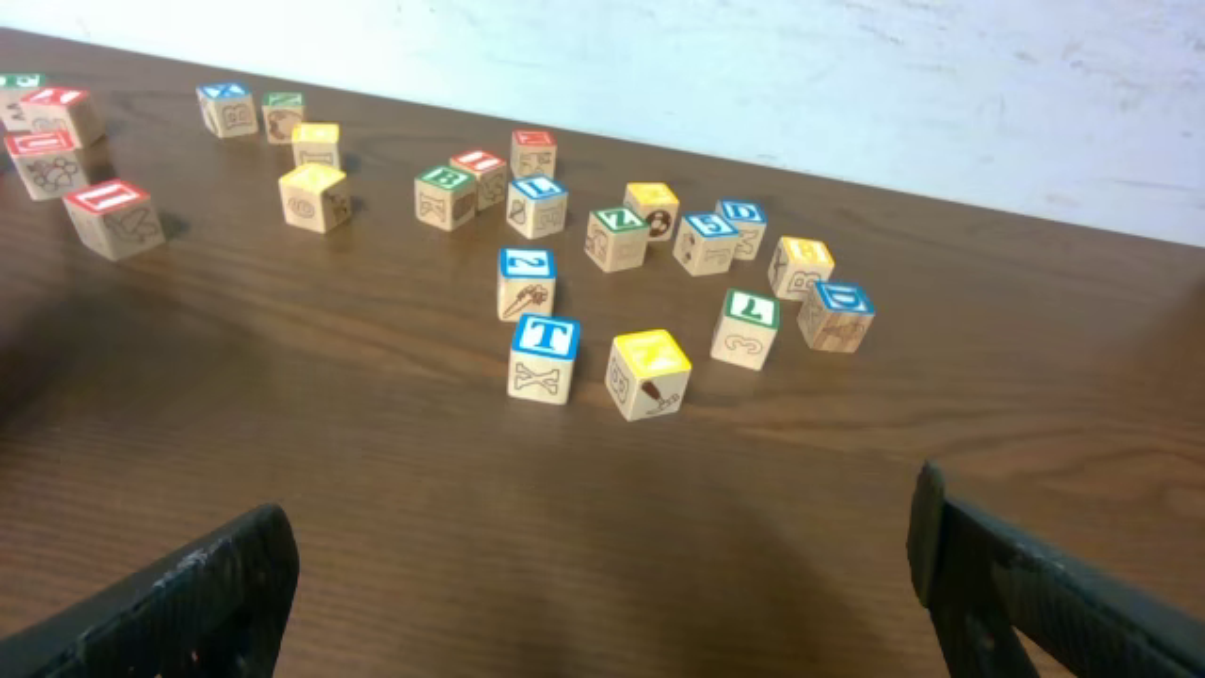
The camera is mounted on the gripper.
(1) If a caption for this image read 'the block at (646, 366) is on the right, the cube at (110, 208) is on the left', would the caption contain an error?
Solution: no
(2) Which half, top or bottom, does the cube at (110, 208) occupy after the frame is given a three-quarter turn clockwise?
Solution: bottom
